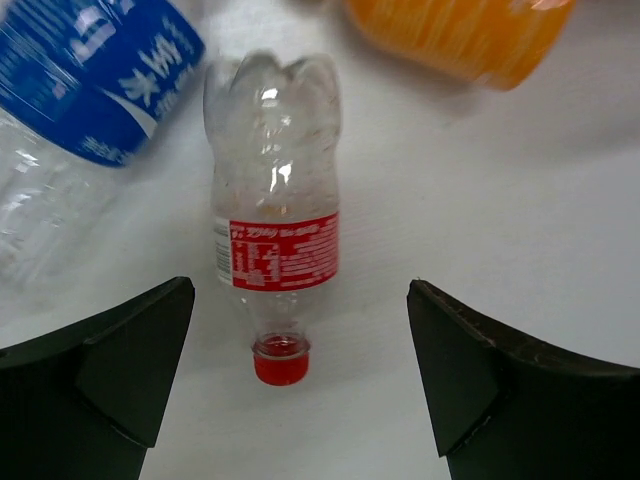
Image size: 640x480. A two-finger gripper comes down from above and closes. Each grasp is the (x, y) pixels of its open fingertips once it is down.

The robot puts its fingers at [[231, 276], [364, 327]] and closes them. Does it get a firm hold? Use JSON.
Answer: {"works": false, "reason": "finger_hits_object"}

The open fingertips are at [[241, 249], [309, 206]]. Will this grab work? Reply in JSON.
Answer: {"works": false, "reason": "too_narrow"}

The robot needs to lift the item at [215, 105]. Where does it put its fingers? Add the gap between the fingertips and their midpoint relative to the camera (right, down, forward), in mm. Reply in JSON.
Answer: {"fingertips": [[193, 237], [354, 222]], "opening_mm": 82, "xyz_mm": [-18, -7, 199]}

